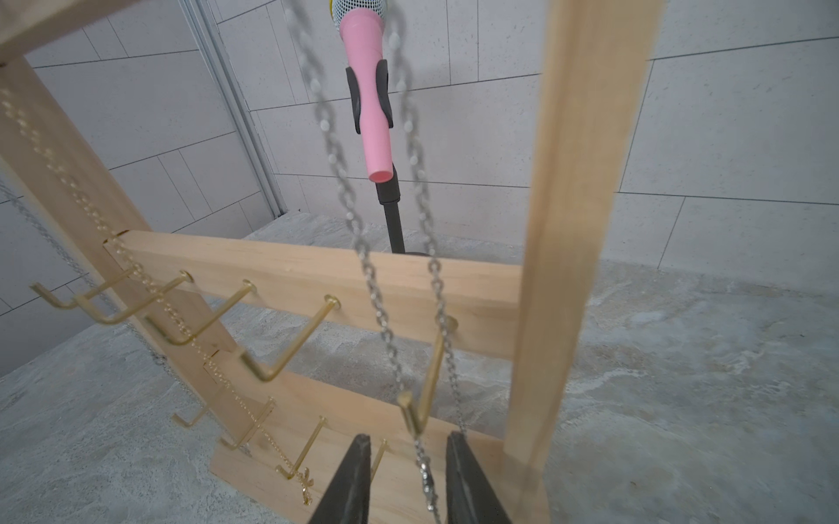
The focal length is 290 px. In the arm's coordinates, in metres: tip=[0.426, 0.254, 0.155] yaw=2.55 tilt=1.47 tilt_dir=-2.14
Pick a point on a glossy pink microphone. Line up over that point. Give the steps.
Glossy pink microphone: pixel (370, 90)
Where the gripper would land: below the image
Error right in the image: about -0.020 m
Error up in the image: about 0.235 m
Image right, in the arm's axes = (cos(yaw), sin(yaw)) = (cos(2.55), sin(2.55)) = (-0.830, 0.558)
Image up, in the arm's axes = (-sin(yaw), cos(yaw)) = (-0.558, -0.830)
Move = error right * image right + error up * image up = -0.020 * (-0.830, 0.558) + 0.235 * (-0.558, -0.830) = (-0.115, -0.206) m
Target = tip + move = (0.426, 0.254) + (-0.115, -0.206) = (0.311, 0.048) m
Length of the move = sqrt((-0.115)^2 + (-0.206)^2) = 0.236 m
Already lined up (within 0.02 m)? 0.236 >= 0.02, so no
